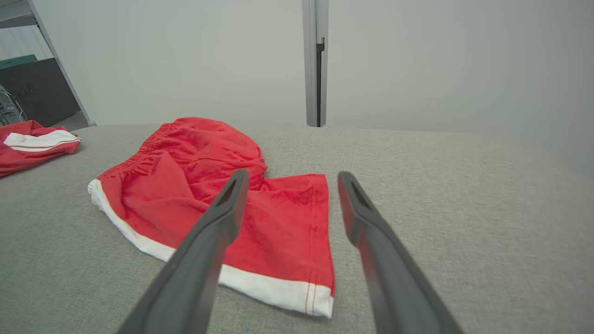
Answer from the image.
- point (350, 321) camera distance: 158 mm
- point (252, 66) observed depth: 698 mm
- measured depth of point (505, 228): 214 mm
